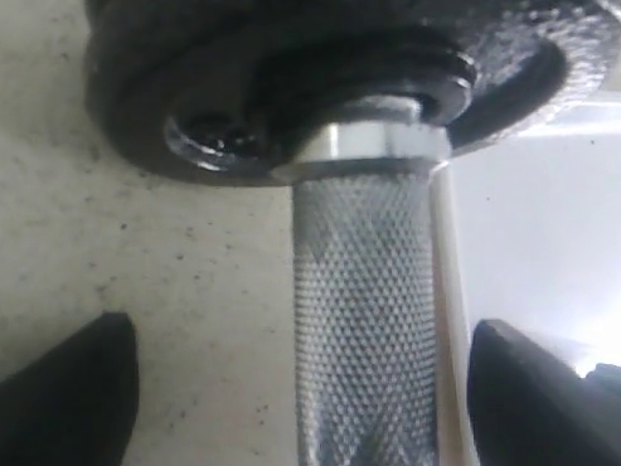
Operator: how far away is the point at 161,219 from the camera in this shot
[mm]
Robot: Around 139 millimetres.
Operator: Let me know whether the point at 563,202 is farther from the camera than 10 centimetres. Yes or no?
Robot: yes
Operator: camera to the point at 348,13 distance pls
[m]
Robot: The point at 348,13 sits about 0.081 metres away.
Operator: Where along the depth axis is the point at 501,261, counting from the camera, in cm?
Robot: Around 23.4 centimetres.
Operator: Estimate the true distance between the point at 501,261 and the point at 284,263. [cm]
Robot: About 10.8 centimetres.
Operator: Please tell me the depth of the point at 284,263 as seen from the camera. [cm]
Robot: Its depth is about 16.1 centimetres.
